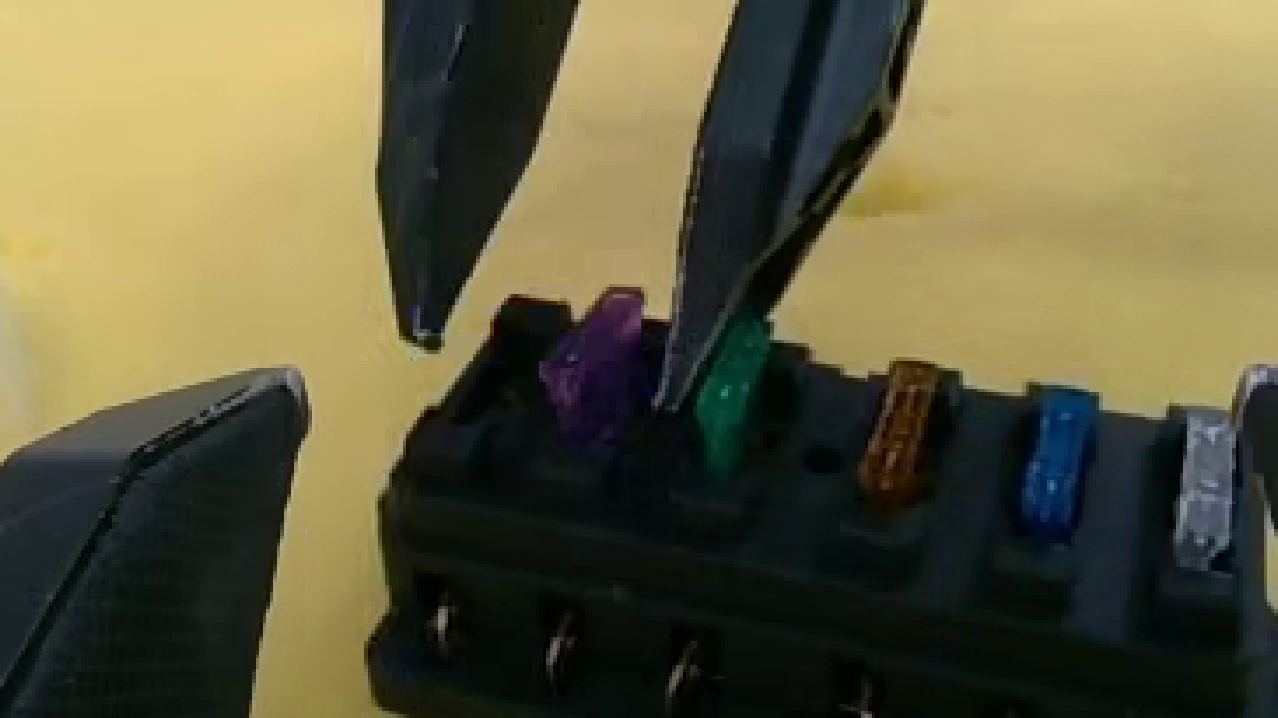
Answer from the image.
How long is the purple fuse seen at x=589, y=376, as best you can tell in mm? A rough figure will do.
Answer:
It's 17 millimetres long.
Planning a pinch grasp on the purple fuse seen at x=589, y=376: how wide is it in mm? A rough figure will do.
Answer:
Something like 12 millimetres.
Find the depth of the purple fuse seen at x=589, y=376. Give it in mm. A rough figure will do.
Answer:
159 millimetres.
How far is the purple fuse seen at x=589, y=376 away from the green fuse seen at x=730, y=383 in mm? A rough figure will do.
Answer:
Somewhere around 16 millimetres.
